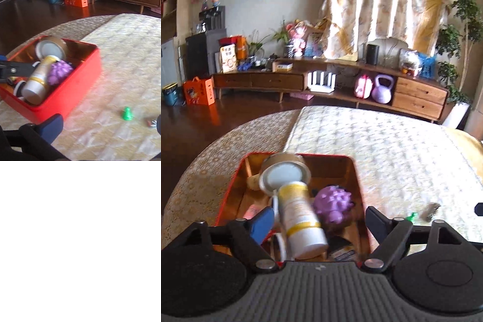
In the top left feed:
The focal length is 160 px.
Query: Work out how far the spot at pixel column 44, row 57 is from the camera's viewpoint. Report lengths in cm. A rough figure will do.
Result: 38 centimeters.
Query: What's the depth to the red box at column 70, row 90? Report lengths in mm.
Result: Its depth is about 272 millimeters.
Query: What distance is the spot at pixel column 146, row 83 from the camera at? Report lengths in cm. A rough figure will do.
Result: Depth: 30 centimeters.
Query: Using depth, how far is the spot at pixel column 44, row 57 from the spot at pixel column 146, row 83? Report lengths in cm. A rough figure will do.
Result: Around 24 centimeters.
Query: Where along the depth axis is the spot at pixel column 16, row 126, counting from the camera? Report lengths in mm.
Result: Estimated at 288 millimeters.
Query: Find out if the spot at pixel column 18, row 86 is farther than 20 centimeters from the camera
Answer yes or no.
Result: Yes
